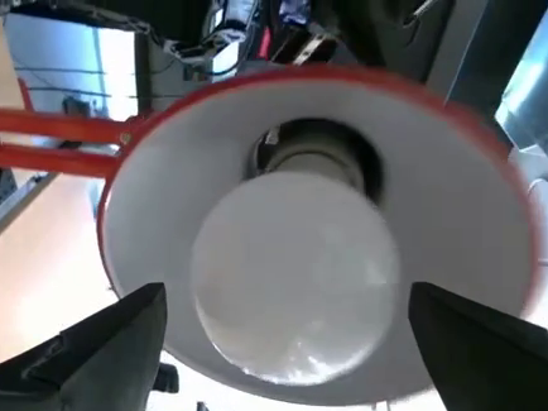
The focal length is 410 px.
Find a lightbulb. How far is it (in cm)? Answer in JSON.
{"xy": [297, 261], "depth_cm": 10.8}
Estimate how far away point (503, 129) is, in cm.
297.0
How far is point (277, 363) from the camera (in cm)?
10.7
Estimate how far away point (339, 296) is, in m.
0.11
